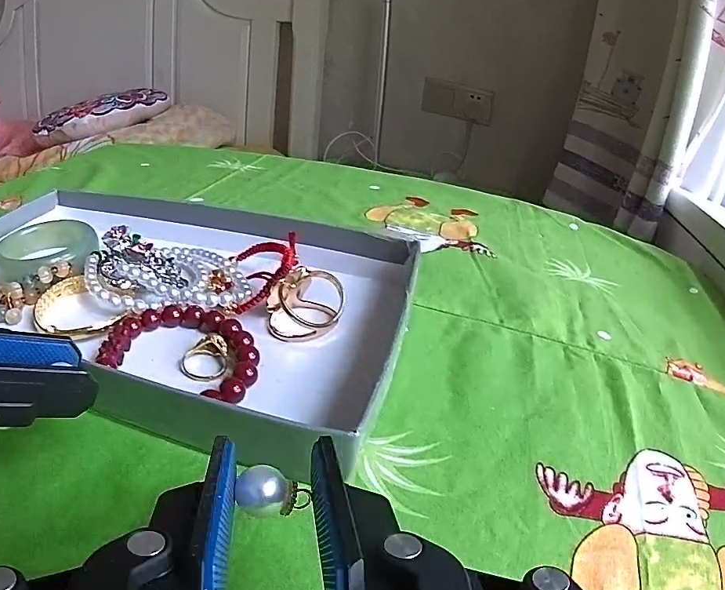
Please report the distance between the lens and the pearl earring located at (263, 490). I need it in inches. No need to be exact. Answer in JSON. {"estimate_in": 4}
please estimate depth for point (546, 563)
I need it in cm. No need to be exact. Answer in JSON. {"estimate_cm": 15}
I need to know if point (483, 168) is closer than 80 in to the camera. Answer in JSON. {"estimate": true}
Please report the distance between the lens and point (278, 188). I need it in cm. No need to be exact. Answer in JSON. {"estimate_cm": 47}
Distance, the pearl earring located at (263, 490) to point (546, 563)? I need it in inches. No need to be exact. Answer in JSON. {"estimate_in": 4}
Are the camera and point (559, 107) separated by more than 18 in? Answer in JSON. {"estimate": true}
